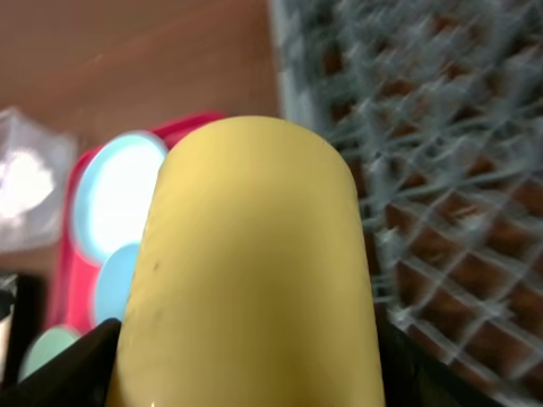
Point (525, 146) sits 30cm from the camera.
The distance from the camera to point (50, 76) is 69cm.
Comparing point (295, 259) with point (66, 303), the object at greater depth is point (66, 303).
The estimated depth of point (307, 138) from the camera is 10cm.
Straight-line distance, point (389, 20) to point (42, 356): 56cm.
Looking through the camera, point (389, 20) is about 38cm away.
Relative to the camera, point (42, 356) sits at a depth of 44cm.
